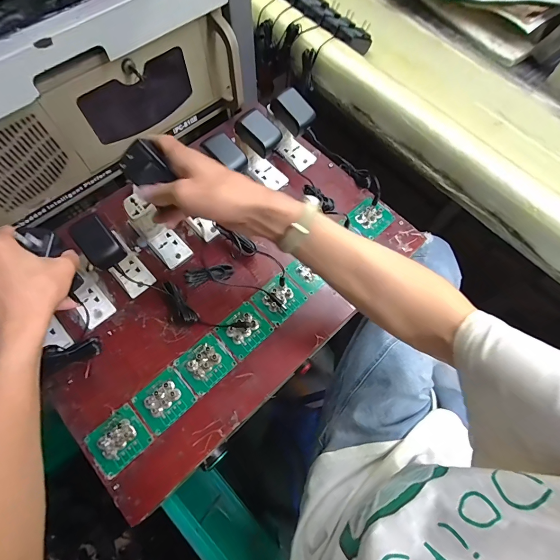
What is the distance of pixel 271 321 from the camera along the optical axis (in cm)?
47.9

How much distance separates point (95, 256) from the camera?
0.405m

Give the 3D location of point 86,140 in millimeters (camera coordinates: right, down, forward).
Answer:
(-290, -211, 484)

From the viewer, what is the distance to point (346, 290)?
34.3 cm

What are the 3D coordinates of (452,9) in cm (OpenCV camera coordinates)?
(37.6, -59.0, 70.2)

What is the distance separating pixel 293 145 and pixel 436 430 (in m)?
0.537

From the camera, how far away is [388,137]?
61.3 cm

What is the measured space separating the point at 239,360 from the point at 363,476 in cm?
24.1

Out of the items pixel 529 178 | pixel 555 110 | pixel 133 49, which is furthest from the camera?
pixel 555 110

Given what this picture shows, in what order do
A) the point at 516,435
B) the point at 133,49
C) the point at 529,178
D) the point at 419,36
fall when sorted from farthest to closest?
the point at 419,36 > the point at 529,178 > the point at 133,49 > the point at 516,435

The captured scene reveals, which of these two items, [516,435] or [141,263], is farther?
[141,263]

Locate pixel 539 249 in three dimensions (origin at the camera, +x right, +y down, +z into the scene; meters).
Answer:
(0.403, -0.047, 0.501)

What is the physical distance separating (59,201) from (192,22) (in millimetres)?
345

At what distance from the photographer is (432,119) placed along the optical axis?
1.815 ft

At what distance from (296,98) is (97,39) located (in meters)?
0.278

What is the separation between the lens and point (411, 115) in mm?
566

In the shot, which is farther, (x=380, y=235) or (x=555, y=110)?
(x=555, y=110)

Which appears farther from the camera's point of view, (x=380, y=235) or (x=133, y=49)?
(x=380, y=235)

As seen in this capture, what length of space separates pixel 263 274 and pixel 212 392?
0.188 m

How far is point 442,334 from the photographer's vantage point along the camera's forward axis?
13.13 inches

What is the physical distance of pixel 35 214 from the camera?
505 millimetres

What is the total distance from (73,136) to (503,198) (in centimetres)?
66.1

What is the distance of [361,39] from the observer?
658 mm
